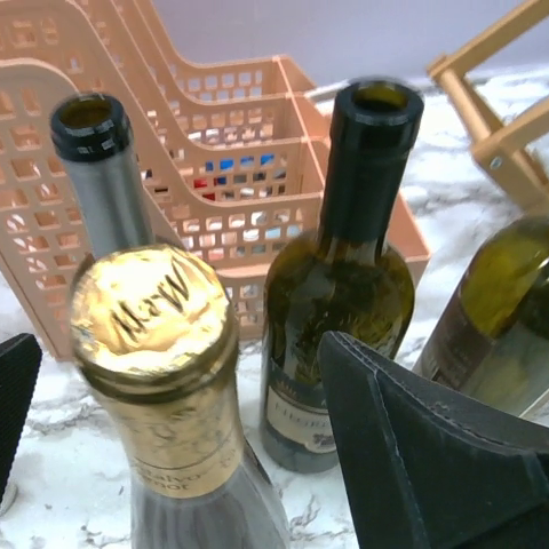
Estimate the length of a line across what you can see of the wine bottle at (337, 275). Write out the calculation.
True span ≈ 6.5 cm
Endpoints: (269, 272), (411, 279)
Apparent span = √((411 - 269)² + (279 - 272)²) = 142 px
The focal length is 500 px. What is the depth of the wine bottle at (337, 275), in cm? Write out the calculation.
Distance from the camera = focal length × true span / apparent span = 500 × 6.5 / 142 = 22.9 cm
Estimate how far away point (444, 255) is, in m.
0.493
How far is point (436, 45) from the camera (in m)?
0.657
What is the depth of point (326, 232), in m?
0.207
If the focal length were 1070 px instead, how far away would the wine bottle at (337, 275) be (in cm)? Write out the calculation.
Distance from the camera = focal length × true span / apparent span = 1070 × 6.5 / 142 = 49.0 cm
